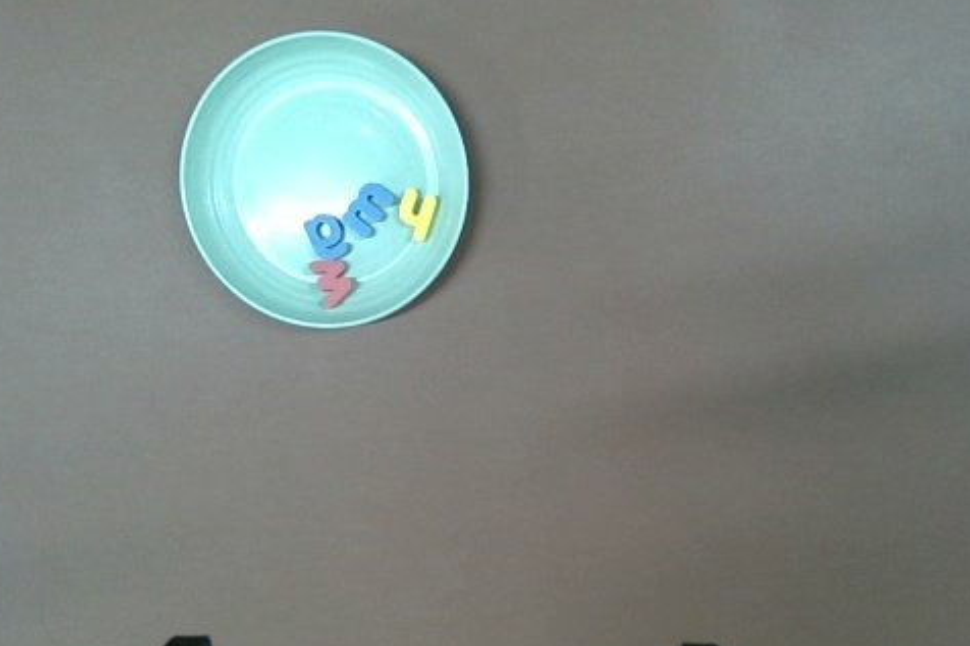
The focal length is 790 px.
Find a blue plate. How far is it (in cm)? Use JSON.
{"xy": [320, 141], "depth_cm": 55.7}
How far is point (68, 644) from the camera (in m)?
0.625
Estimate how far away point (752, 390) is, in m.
0.590
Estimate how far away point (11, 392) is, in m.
0.591
